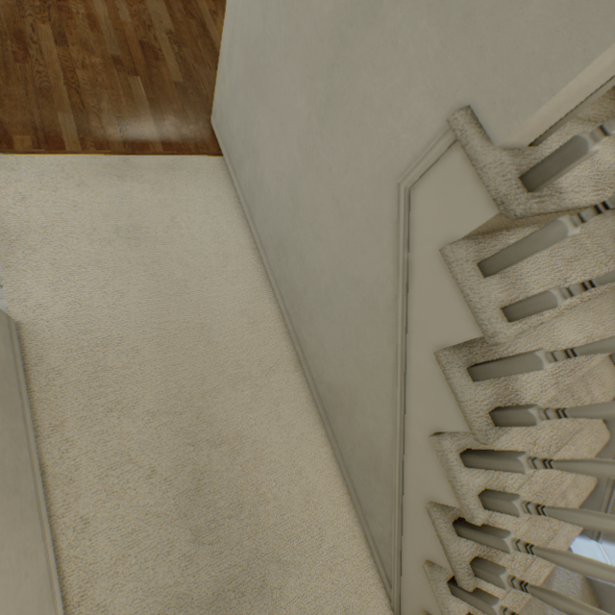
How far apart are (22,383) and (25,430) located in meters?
0.20

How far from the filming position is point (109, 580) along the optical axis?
1224mm

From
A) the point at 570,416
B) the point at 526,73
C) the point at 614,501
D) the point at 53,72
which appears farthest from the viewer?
the point at 53,72

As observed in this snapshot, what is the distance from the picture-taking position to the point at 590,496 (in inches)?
70.1

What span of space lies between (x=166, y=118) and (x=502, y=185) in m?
2.28

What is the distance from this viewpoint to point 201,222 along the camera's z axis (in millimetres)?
1951

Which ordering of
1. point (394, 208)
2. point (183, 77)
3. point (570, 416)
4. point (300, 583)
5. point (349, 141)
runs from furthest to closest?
point (183, 77)
point (300, 583)
point (349, 141)
point (394, 208)
point (570, 416)

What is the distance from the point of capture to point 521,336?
107 centimetres

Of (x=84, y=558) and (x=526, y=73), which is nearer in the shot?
(x=526, y=73)

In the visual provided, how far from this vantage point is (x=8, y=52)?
1.86m

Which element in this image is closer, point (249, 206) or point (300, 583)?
point (300, 583)

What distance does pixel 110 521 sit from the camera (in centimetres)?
129

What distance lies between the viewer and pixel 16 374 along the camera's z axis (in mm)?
1273

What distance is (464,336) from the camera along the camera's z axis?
877mm

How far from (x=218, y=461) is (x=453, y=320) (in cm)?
128

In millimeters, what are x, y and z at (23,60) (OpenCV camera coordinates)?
(-1738, -1514, 1882)

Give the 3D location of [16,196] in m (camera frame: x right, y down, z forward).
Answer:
(-1.51, -0.58, 1.59)

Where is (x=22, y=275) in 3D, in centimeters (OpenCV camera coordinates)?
(-137, -15, 148)

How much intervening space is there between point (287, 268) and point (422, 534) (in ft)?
4.49

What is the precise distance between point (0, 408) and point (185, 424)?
69 cm

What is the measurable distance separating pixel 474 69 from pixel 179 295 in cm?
158

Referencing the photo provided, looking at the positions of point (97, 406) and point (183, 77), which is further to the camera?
point (183, 77)

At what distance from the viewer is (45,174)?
1689 mm
